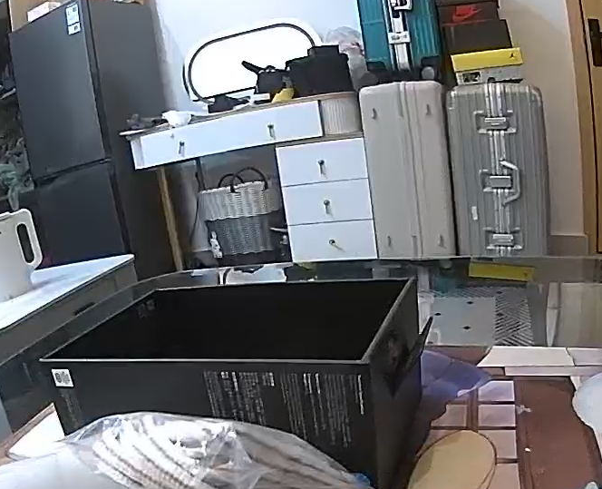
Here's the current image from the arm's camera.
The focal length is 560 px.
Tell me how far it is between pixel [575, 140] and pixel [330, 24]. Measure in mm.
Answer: 1144
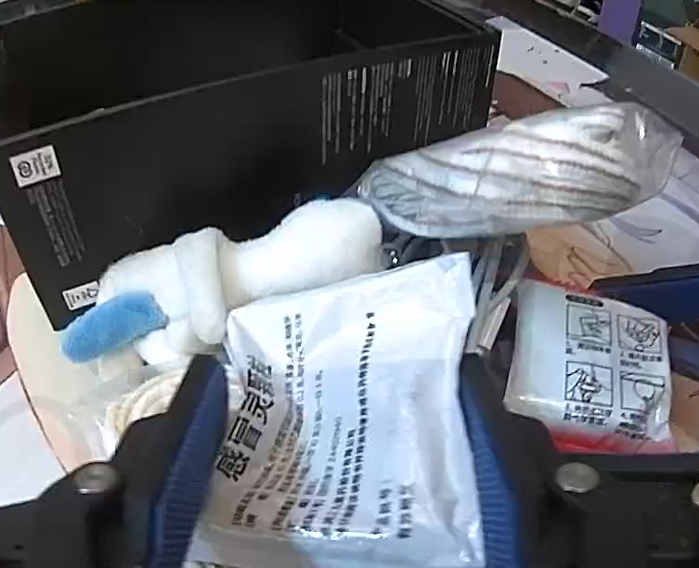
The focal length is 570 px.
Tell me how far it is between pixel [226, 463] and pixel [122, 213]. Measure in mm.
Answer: 86
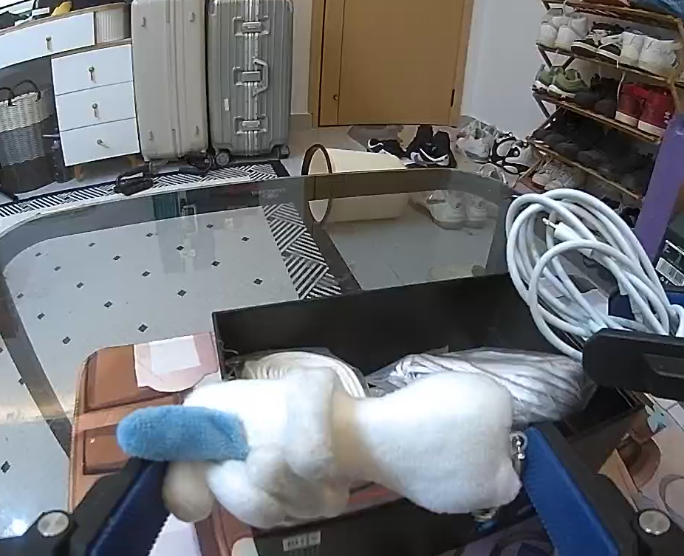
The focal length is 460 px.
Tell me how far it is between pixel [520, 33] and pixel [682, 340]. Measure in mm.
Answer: 2383
